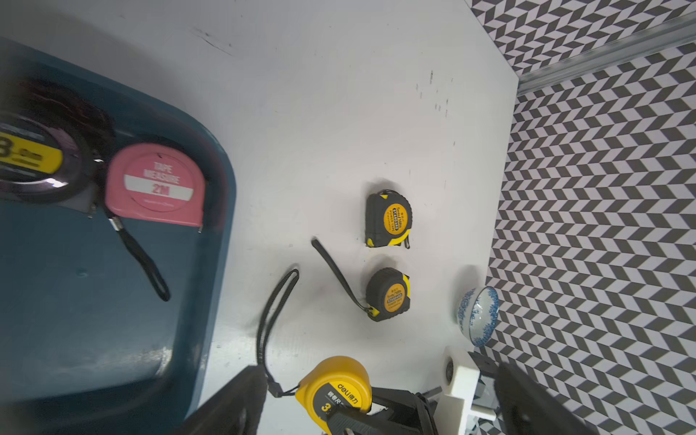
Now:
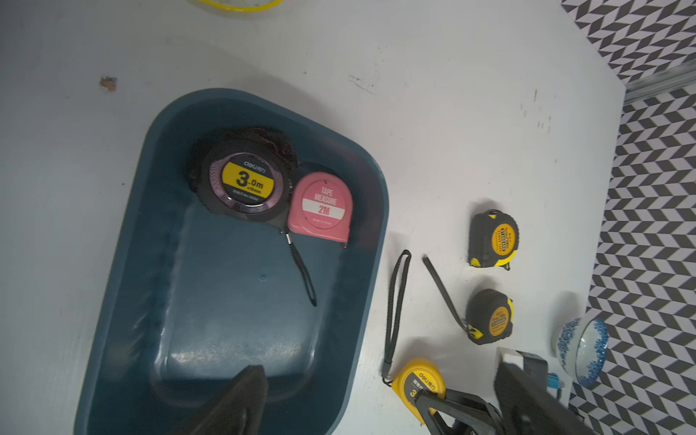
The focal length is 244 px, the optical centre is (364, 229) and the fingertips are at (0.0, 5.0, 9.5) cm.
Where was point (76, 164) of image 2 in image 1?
out of view
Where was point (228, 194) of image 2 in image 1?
out of view
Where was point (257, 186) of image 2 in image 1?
[32, 157]
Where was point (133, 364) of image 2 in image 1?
out of view
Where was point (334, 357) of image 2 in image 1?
[193, 356]
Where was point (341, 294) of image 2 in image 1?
[201, 285]
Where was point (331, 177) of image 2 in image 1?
[168, 150]
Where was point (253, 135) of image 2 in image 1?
[18, 89]
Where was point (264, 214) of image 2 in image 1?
[51, 194]
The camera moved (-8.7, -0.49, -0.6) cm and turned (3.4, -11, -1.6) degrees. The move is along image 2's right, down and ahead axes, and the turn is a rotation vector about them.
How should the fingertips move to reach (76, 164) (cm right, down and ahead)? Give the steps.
Same point in image 1: out of view, so can't triangulate
Depth by eye ≈ 17.7 cm
Right of the camera ≈ -21.0 cm
Down from the camera ≈ -4.5 cm
From the fingertips = (right, down, depth) - fingertips = (-21.0, -4.5, 17.7) - (0.0, 5.0, 9.5) = (-21.0, -9.5, 8.2) cm
Between the fingers? no
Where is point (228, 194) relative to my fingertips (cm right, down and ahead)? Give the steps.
Same point in image 1: out of view, so can't triangulate
Depth by eye ≈ 19.1 cm
Right of the camera = (x - centre x) * depth / focal length = (228 - 364) * 19.1 / 244 = -10.6 cm
Down from the camera = (y - centre y) * depth / focal length = (194 - 229) * 19.1 / 244 = -2.7 cm
From the fingertips = (right, down, depth) - fingertips = (-10.6, -2.7, 19.1) - (0.0, 5.0, 9.5) = (-10.6, -7.7, 9.6) cm
Between the fingers? no
